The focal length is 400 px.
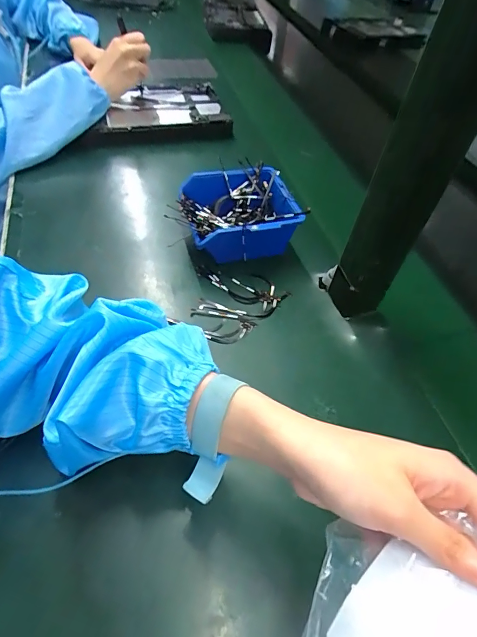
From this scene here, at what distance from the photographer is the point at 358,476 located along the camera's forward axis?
184 millimetres

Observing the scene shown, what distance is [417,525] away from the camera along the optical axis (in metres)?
0.176

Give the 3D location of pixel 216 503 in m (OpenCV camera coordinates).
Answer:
(-0.017, 0.144, 0.307)

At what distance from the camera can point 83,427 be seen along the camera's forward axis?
0.233 m

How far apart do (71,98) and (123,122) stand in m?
0.078

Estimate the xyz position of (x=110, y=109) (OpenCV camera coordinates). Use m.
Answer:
(-0.207, -0.338, 0.641)

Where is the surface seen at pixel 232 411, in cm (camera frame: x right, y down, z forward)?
(-0.4, 5.3, 22.4)

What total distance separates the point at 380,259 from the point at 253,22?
1047 millimetres

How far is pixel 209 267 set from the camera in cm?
46.6

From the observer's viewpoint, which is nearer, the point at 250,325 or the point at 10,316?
the point at 10,316

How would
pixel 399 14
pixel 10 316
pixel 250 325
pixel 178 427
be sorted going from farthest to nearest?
pixel 399 14 > pixel 250 325 > pixel 10 316 > pixel 178 427

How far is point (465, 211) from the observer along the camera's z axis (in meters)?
0.619

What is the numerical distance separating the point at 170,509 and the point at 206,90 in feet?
2.310

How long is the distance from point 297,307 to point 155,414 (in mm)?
238

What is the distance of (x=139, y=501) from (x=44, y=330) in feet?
0.474

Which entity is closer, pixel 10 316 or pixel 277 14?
pixel 10 316

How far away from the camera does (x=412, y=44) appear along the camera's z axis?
1.031 meters

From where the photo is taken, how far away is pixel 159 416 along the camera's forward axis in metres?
0.239

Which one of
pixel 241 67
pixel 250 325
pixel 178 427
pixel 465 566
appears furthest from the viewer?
pixel 241 67

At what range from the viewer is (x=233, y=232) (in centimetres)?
41.8

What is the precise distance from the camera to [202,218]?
1.511 feet

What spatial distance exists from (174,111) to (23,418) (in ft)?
1.859
